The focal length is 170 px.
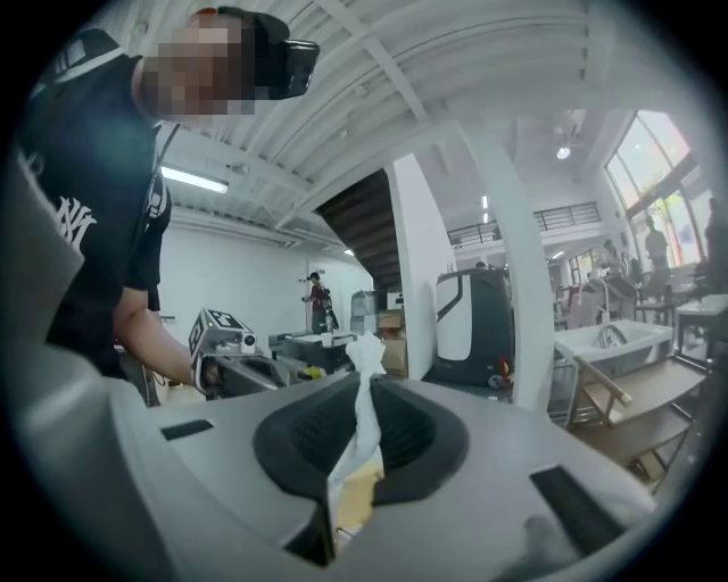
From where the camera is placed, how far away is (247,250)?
9.683 feet

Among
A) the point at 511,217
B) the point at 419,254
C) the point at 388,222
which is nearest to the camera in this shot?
the point at 511,217

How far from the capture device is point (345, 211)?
2625 mm

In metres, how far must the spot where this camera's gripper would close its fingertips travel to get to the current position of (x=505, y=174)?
1.467

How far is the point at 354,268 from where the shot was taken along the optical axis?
17.769 ft

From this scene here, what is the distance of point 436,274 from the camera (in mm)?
2336

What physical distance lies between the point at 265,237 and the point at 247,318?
5.197 ft

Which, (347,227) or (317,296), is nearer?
(347,227)

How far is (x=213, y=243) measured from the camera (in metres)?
2.438

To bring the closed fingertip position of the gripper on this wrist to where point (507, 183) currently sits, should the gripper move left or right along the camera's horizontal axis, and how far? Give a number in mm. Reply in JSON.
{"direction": "right", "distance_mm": 966}

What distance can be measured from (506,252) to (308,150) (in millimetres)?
2218

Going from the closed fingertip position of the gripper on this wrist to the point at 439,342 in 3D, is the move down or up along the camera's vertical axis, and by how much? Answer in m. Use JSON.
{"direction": "down", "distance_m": 0.457}

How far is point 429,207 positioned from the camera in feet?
9.050

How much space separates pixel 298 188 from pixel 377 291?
194.6 cm

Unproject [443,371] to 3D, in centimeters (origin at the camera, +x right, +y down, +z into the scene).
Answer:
(75.6, 78.0, 145.4)

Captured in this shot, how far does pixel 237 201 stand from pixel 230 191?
15.62 inches

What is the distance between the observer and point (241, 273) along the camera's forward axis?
2.829 meters

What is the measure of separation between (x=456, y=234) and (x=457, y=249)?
2.161 feet

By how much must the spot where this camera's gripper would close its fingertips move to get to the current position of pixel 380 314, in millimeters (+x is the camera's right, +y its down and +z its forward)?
(226, 271, 2076)

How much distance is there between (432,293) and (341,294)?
10.425ft

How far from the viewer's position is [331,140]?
1543 millimetres

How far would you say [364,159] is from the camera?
161.4 cm

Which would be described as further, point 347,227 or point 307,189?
point 347,227

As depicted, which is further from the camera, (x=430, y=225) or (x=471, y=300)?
(x=430, y=225)

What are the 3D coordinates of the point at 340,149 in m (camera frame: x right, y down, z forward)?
(-0.269, -1.652, 1.686)

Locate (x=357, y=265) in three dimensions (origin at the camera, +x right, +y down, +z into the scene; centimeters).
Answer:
(-19.0, -78.5, 559.4)

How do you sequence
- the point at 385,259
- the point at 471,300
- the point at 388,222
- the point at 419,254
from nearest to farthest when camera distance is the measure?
the point at 471,300 < the point at 419,254 < the point at 388,222 < the point at 385,259
